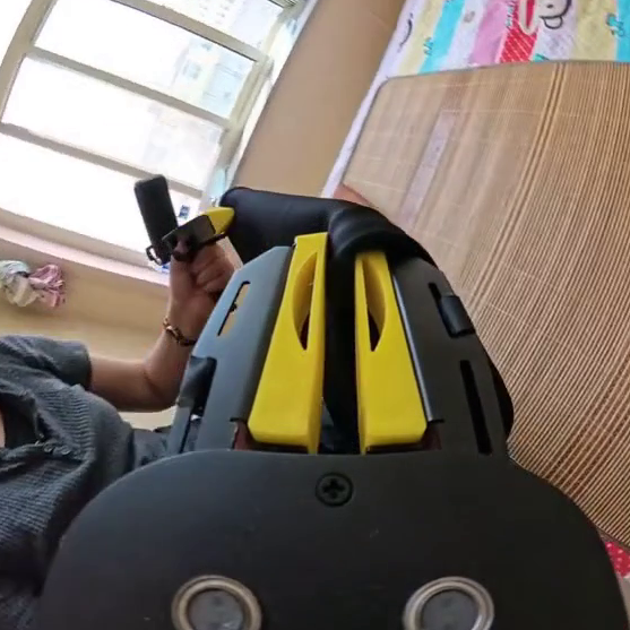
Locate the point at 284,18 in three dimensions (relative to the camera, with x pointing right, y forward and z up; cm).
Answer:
(-17.7, 110.6, 145.5)

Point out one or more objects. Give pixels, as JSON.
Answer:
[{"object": "large window", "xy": [108, 76]}, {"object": "black pants", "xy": [288, 214]}]

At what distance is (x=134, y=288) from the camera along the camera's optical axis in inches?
58.05

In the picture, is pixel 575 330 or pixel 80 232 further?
pixel 80 232

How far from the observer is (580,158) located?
40.1cm

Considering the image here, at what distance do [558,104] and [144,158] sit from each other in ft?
5.501

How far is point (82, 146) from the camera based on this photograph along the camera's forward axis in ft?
3.790

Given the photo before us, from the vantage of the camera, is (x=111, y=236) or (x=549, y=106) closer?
(x=549, y=106)

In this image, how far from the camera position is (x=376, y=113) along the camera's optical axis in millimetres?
944

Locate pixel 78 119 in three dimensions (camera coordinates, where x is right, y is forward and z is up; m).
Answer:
(-1.187, 1.079, 0.872)

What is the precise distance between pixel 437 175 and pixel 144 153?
54.62 inches

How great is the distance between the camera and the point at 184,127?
130.0 centimetres

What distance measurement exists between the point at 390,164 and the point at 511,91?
425 millimetres

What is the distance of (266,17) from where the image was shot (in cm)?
110.7

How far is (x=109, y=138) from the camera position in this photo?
3.920 ft

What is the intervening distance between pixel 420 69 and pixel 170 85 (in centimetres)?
118.6

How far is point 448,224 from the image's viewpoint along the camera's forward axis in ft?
2.275

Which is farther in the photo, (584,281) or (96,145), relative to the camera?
(96,145)
